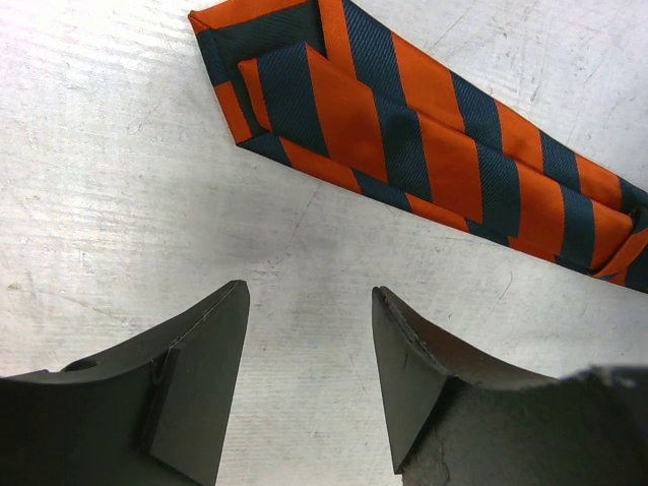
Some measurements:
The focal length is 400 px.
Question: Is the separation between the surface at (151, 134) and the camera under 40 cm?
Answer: yes

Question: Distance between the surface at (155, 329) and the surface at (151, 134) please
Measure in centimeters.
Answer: 9.2 cm

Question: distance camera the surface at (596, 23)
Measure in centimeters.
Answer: 18.6 cm

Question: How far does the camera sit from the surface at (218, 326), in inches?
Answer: 4.4 in

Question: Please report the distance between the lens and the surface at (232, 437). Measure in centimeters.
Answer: 22.3 cm

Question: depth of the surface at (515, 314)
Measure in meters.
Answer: 0.243 m

